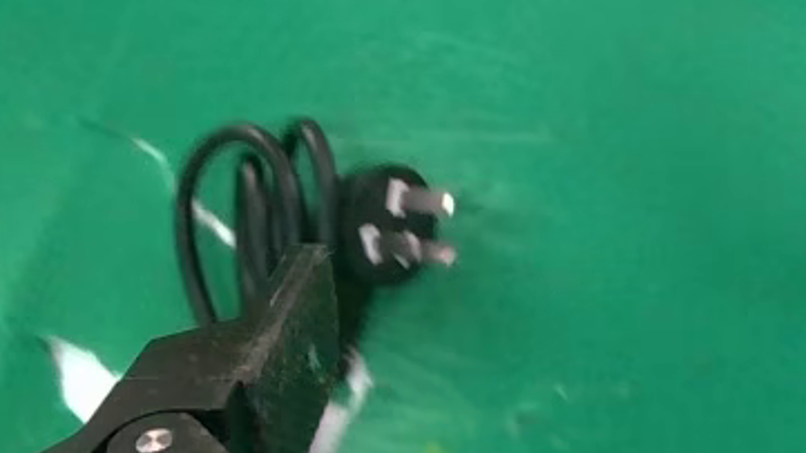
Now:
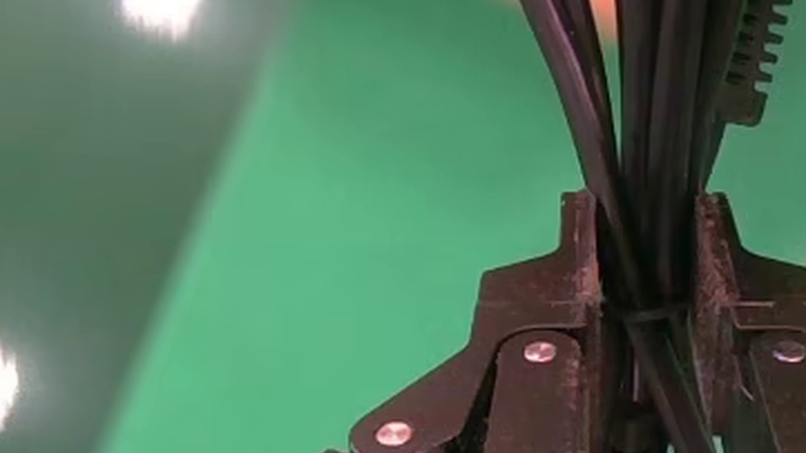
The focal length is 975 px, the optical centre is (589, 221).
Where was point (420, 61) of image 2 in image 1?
out of view
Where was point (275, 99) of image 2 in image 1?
out of view
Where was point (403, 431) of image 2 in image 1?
on the gripper
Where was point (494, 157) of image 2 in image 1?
out of view
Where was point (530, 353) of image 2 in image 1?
on the gripper
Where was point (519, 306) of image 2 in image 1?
on the gripper
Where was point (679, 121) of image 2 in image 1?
moved
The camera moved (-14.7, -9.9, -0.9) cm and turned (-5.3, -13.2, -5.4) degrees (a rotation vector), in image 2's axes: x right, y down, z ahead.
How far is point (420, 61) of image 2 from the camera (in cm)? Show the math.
In image 1: out of view, so can't triangulate
Depth by eye ≈ 40.9 cm
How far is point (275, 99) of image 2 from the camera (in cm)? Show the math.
In image 1: out of view, so can't triangulate
Depth by eye ≈ 43.4 cm
